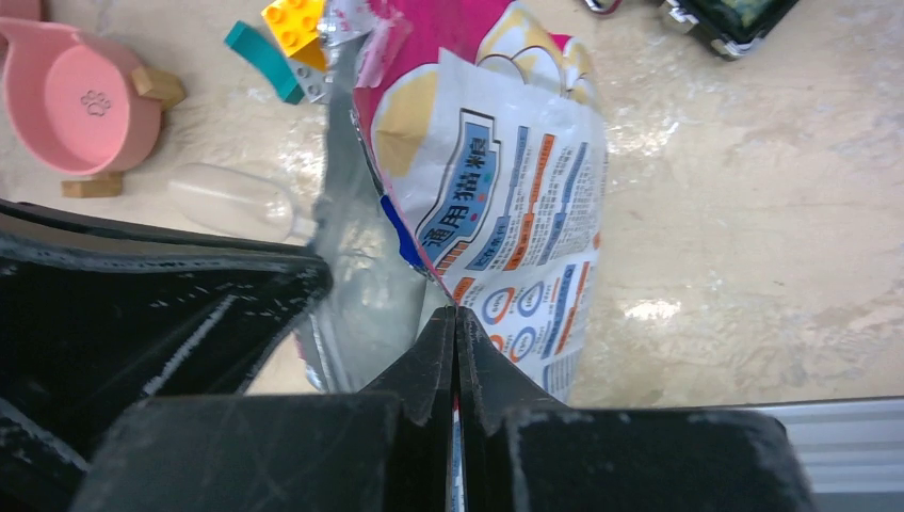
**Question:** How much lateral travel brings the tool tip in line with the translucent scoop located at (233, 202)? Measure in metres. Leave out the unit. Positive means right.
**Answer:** -0.222

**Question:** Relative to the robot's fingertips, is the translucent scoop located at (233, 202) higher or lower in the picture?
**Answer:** higher

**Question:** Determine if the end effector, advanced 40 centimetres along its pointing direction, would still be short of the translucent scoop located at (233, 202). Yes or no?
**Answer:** no

